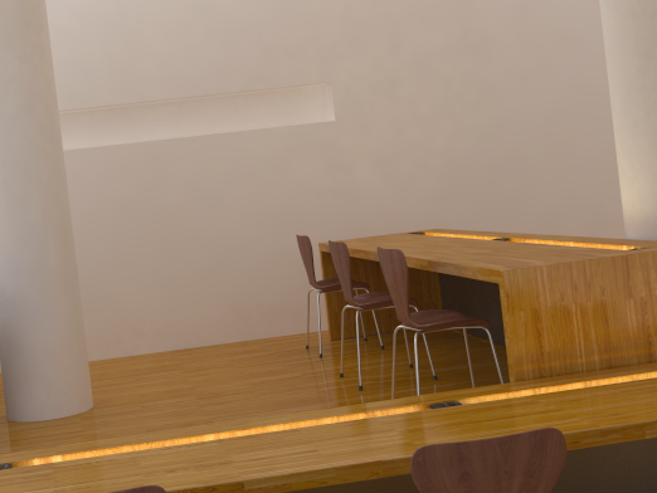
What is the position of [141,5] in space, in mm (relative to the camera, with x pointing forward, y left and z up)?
(7167, 1218, 1574)

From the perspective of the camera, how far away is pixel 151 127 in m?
7.42

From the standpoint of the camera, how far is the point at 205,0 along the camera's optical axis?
725 centimetres

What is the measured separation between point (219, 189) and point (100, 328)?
3.94 ft

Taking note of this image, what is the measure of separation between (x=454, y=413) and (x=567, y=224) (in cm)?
456

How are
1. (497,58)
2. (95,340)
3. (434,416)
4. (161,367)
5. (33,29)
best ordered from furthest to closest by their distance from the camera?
(497,58)
(95,340)
(161,367)
(33,29)
(434,416)

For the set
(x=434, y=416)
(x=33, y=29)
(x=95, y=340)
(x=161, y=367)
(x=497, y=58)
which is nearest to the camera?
(x=434, y=416)

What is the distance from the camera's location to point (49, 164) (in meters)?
5.29

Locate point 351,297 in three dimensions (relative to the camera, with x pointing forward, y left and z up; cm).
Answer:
(533, -11, -24)

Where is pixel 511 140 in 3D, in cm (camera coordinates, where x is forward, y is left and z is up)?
(771, -124, 72)

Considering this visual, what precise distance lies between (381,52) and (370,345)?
2084 millimetres

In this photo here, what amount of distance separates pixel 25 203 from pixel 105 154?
1971mm

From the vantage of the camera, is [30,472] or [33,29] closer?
[30,472]

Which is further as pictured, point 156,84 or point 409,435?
point 156,84

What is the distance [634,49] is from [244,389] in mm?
2448

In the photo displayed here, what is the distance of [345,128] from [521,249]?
298 centimetres

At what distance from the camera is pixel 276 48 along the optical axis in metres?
7.36

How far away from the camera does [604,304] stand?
394 centimetres

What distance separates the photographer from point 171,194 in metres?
7.25

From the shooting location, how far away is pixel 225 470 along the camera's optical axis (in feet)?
9.92

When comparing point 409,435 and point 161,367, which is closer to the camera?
point 409,435

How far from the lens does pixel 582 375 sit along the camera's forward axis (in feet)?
12.7

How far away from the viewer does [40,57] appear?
5.28 meters
